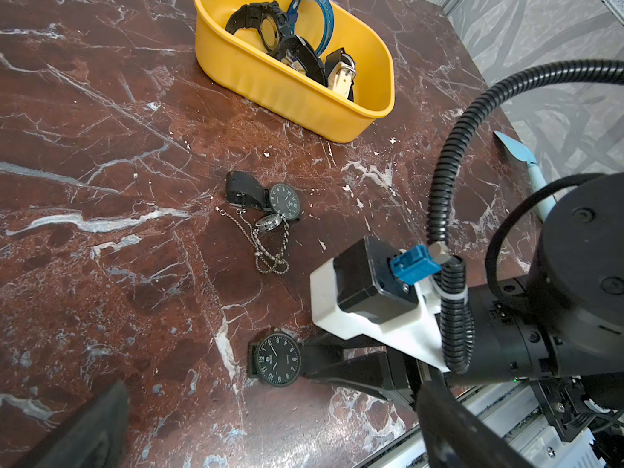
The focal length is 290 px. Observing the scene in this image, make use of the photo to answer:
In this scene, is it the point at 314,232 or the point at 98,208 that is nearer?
the point at 98,208

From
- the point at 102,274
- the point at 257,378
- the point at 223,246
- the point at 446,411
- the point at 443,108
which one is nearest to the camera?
the point at 446,411

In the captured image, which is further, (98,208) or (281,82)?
(281,82)

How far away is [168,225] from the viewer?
235mm

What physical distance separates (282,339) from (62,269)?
0.17m

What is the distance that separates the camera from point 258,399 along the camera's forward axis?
0.729 feet

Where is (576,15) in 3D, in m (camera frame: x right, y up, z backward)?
(0.518, 0.409, -0.649)

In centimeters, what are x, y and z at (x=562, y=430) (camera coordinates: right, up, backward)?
(28.2, -21.2, -36.9)

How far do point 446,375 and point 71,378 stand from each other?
24.0 cm

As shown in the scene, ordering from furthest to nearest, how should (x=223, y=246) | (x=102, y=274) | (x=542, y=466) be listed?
(x=542, y=466)
(x=223, y=246)
(x=102, y=274)

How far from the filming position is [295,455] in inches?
8.73

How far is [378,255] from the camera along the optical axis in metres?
0.14

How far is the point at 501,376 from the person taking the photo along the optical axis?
18.6cm

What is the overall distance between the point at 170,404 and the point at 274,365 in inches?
3.17

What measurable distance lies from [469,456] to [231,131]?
0.31 meters

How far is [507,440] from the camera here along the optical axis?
0.34m

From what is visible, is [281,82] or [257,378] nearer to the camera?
[257,378]

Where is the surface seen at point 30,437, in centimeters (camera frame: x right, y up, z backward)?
(-16.7, -11.3, -14.8)

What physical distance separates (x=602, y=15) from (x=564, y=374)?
2.471 feet

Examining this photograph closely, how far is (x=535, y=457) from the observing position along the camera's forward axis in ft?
1.12

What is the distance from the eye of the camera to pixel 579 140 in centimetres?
66.6

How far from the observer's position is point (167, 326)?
0.21m

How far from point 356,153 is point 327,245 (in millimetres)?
147
